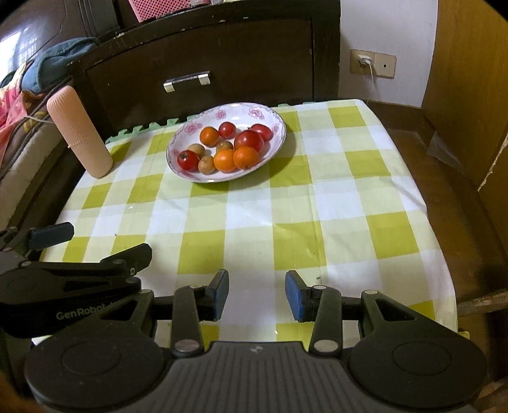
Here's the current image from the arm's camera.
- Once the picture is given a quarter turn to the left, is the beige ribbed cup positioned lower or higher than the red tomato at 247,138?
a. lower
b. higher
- a
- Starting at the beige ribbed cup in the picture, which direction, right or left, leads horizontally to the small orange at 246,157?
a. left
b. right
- b
